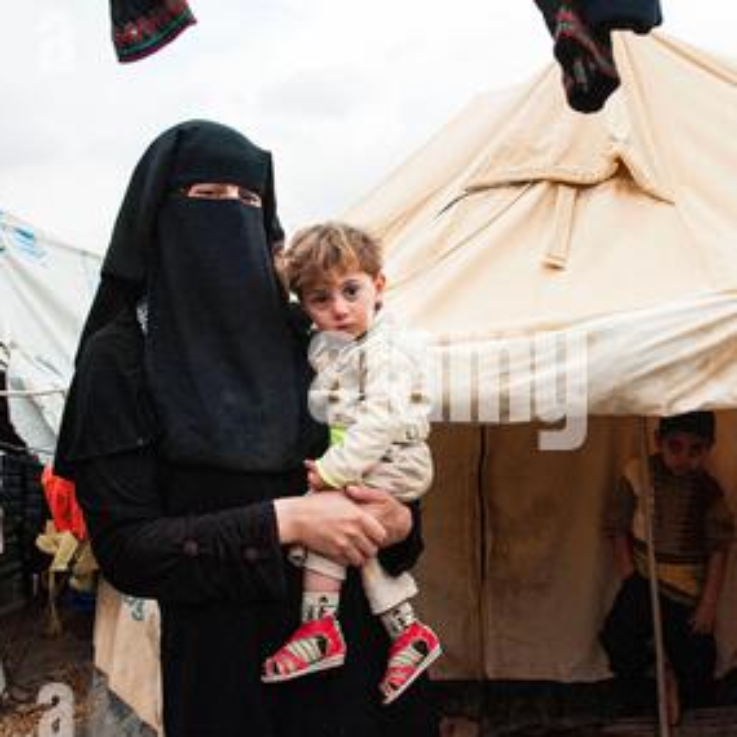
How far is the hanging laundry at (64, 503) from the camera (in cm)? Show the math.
Opposite edges: (51, 466), (68, 534)
True size ~ 31.5 cm
Apparent size = sqrt((68 - 51)**2 + (534 - 466)**2) = 70 px
Focal length ~ 880 px
Depth = focal length * true size / apparent size = 880 * 31.5 / 70 = 396.0 cm
